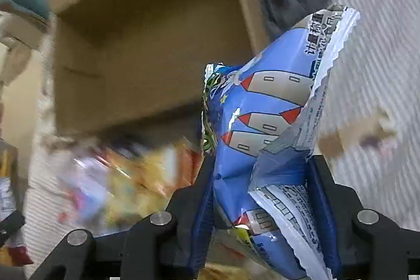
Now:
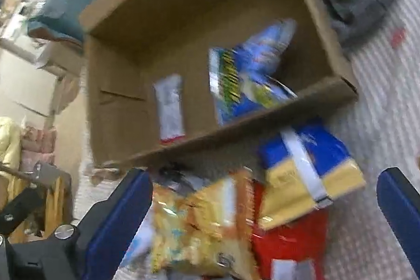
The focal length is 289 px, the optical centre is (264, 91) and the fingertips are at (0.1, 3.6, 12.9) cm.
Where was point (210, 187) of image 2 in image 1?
[156, 154]
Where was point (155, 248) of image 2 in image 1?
[110, 206]
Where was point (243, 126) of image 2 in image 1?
[187, 103]
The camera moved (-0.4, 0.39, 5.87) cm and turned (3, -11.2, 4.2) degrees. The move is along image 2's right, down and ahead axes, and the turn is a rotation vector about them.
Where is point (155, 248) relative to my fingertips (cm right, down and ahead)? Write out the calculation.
In image 1: (110, 206)
Lens distortion: too large to triangulate
Estimated depth ≈ 21.0 cm
Right of the camera ≈ -9.4 cm
Down from the camera ≈ 13.7 cm
Offset = (right, down, depth) − fingertips = (-9.4, 13.7, 21.0) − (0.1, 3.6, 12.9) = (-9.5, 10.1, 8.1) cm
Is that point where the fingertips would close? no
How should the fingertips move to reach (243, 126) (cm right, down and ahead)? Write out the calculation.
In image 1: (187, 103)
Lens distortion: small
Corrected for the turn = (187, 103) rotated by (-3, 11.2, -4.2) degrees = (247, 121)
Shift in y = 121 − 126 = -5 px, too small to triangulate
Estimated depth ≈ 21.8 cm
Right of the camera = (x − centre x) × depth / focal length = (243 − 264) × 21.8 / 289 = -1.6 cm
Down from the camera = (y − centre y) × depth / focal length = (126 − 91) × 21.8 / 289 = 2.6 cm
Offset = (right, down, depth) − fingertips = (-1.6, 2.6, 21.8) − (0.1, 3.6, 12.9) = (-1.7, -1.0, 8.9) cm
Is that point where the fingertips would close? no
